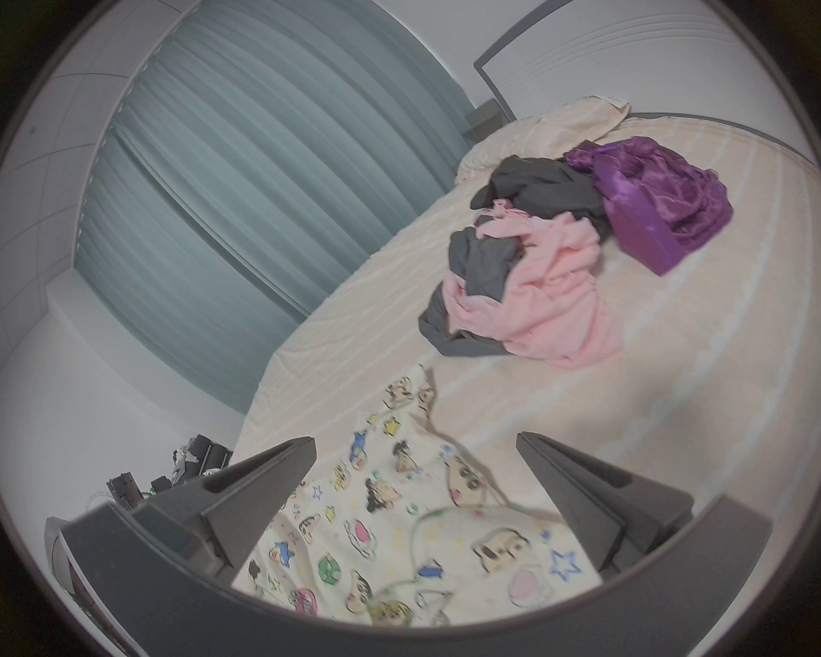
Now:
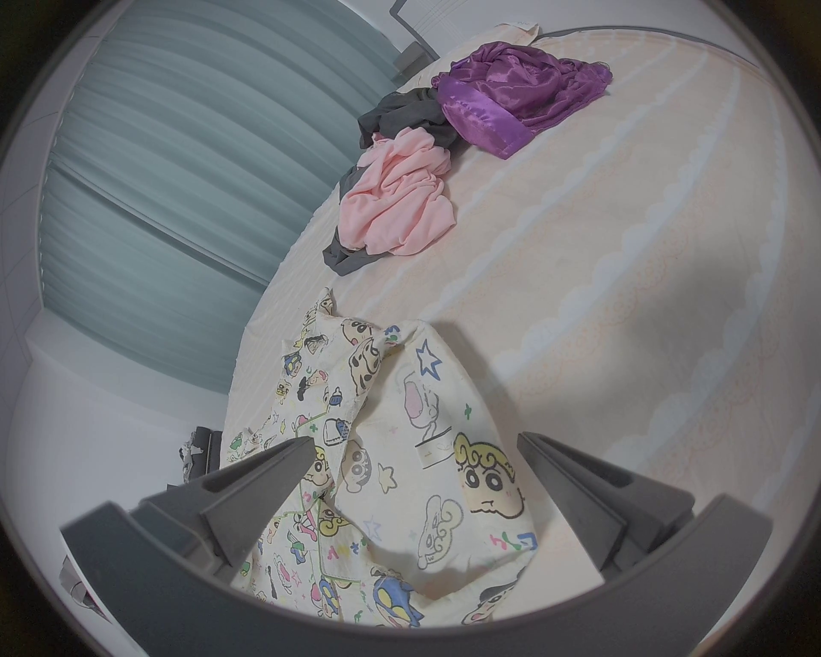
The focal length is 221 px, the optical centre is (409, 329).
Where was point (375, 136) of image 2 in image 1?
[502, 202]
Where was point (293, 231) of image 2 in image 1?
[347, 269]
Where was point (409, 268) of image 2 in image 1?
[570, 386]
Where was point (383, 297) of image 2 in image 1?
[535, 414]
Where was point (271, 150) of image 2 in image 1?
[338, 183]
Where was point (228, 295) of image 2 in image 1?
[264, 315]
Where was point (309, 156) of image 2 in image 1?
[374, 197]
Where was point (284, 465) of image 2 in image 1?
on the gripper
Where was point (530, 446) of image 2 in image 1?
on the gripper
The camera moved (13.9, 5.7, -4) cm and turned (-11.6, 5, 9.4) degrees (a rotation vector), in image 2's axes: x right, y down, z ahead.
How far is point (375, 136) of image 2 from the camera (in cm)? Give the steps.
Same point in image 1: (502, 202)
Lens distortion: too large to triangulate
Estimated depth ≈ 29.4 cm
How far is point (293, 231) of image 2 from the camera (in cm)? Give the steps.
Same point in image 1: (347, 269)
Lens distortion: too large to triangulate
Estimated depth ≈ 127.0 cm
